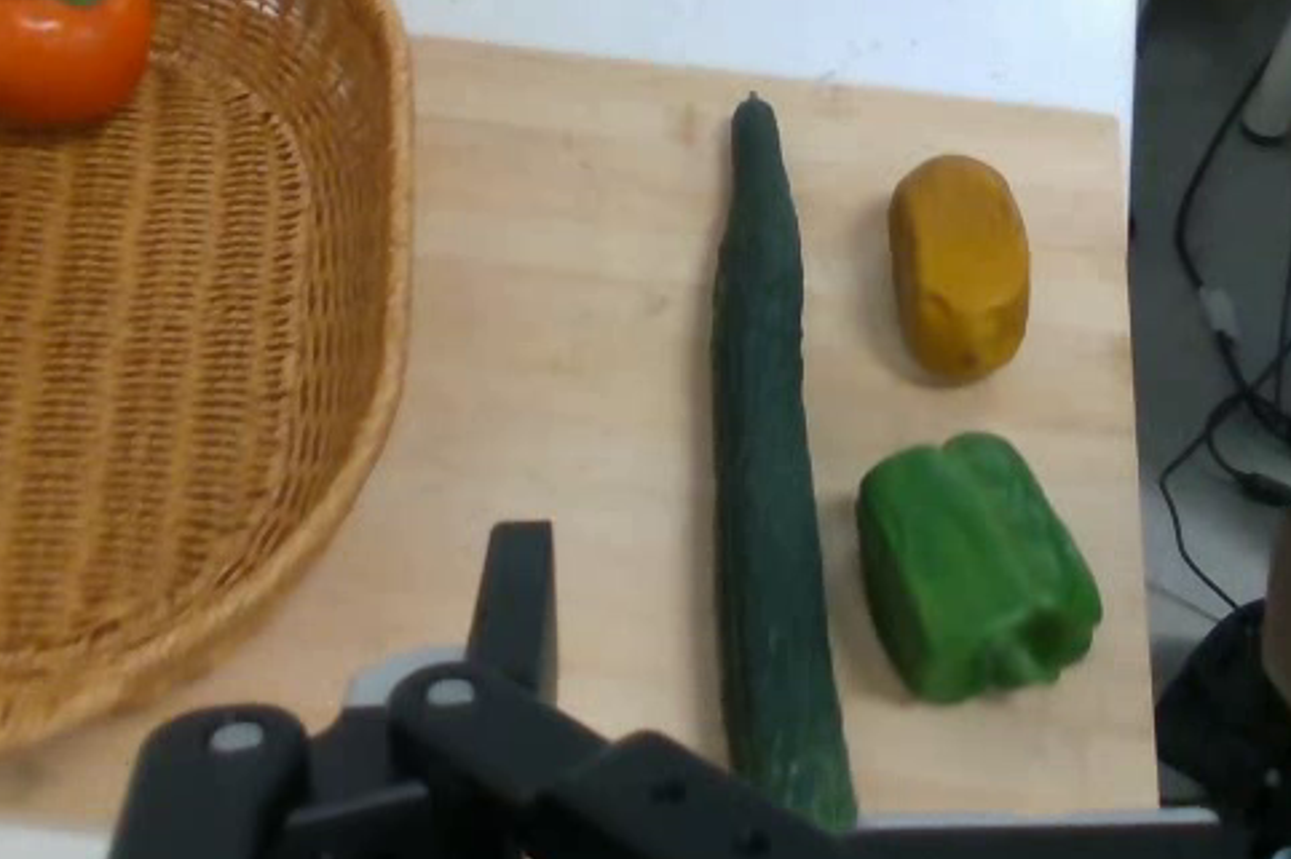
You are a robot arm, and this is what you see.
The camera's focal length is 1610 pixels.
> In the picture, would the woven basket at (68,466) be moved right or left to get to the cucumber?
right
> Does the pepper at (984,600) come in narrower than 1 inch? Write 1 for yes and 0 for no.
0
> From the viewpoint of the camera, is the cucumber to the right or left of the pepper?
left
> With respect to the image's vertical axis, is the woven basket at (68,466) displaced down or up from the pepper?
up
> To land on the woven basket at (68,466), should the cucumber move up or down on screen?
up
